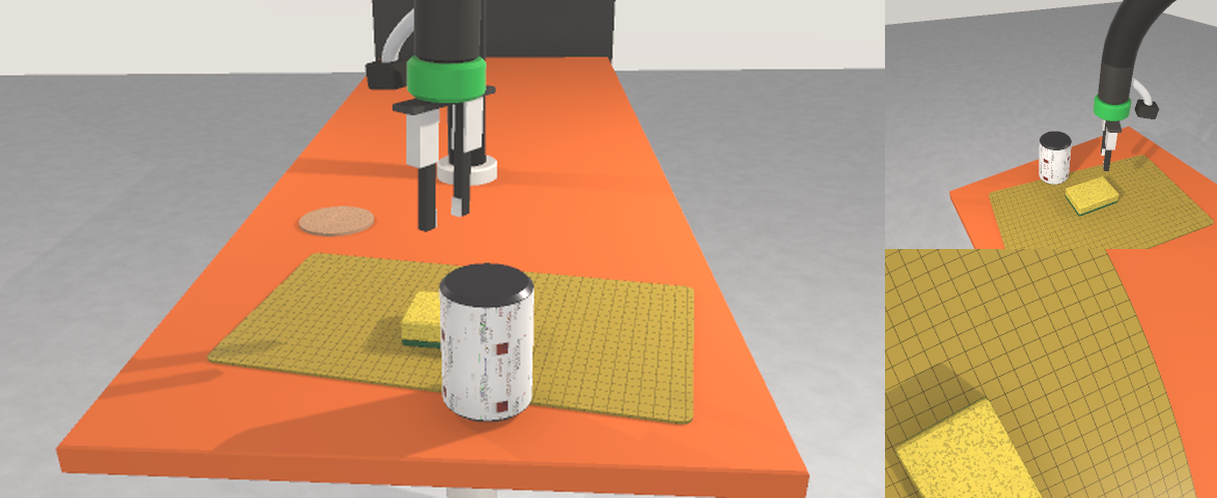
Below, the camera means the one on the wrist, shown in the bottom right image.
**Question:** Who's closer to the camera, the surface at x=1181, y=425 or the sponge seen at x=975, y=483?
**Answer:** The sponge seen at x=975, y=483 is closer.

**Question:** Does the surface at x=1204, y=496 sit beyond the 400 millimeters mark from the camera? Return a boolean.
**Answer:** False

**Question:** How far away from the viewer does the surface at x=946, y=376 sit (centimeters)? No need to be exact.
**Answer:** 22 centimeters, roughly.

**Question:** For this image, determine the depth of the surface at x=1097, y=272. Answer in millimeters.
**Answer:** Close to 238 millimeters.

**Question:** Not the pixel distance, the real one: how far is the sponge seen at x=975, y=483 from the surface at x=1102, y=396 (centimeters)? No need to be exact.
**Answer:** Straight line: 11 centimeters.

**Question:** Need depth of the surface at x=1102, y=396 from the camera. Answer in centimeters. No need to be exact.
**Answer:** Roughly 24 centimeters from the viewpoint.

